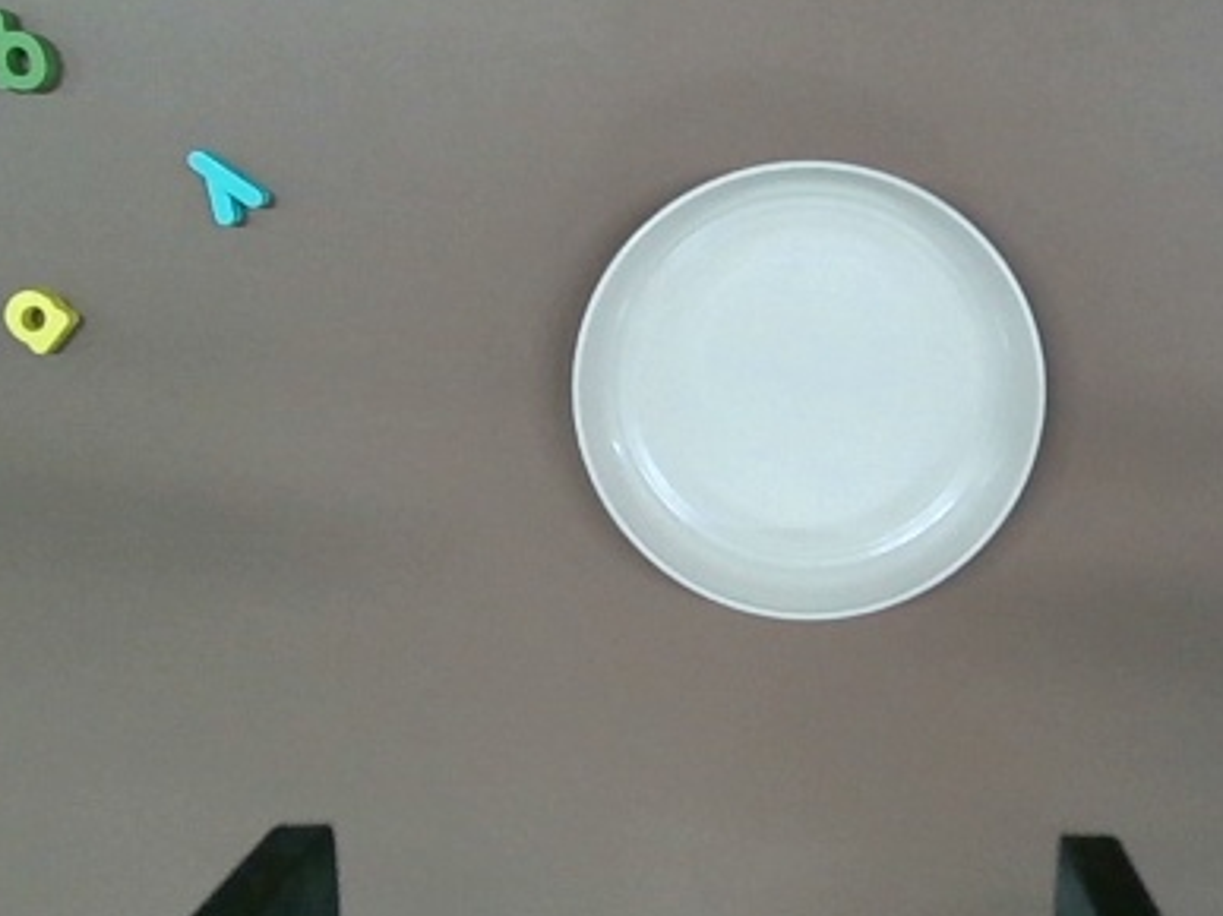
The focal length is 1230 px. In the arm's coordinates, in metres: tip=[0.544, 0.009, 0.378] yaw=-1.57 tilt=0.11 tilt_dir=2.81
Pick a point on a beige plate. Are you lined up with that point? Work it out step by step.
Beige plate: at (807, 390)
Going straight down, the gripper lands at: (785, 363)
Offset right in the image ≈ 0.010 m
Offset up in the image ≈ -0.012 m
Image right, in the arm's axes = (cos(yaw), sin(yaw)) = (cos(-1.57), sin(-1.57)) = (0.001, -1.000)
Image up, in the arm's axes = (-sin(yaw), cos(yaw)) = (1.000, 0.001)
Move = offset right × image right + offset up × image up = 0.010 × (0.001, -1.000) + (-0.012) × (1.000, 0.001) = (-0.012, -0.010) m
Goal = tip + move = (0.544, 0.009) + (-0.012, -0.010) = (0.532, -0.001) m
Distance to move = √((-0.012)² + (-0.010)²) = 0.016 m
Lined up (within 0.02 m)? 0.016 < 0.02, so yes
